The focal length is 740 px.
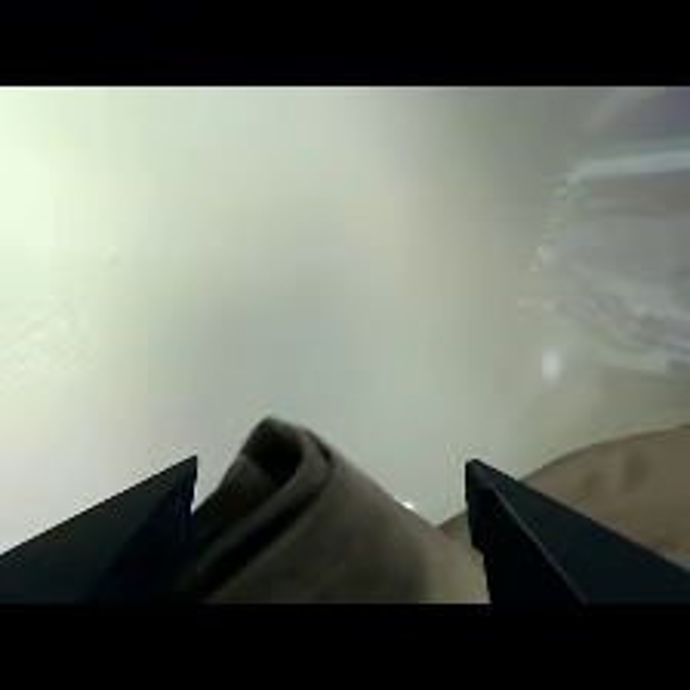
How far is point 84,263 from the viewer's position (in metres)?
0.155

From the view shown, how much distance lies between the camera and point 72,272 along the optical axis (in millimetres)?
154

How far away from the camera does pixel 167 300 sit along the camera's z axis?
16.8 centimetres

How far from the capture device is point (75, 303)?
156 millimetres

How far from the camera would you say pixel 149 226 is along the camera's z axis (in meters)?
0.162

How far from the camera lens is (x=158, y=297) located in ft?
0.547
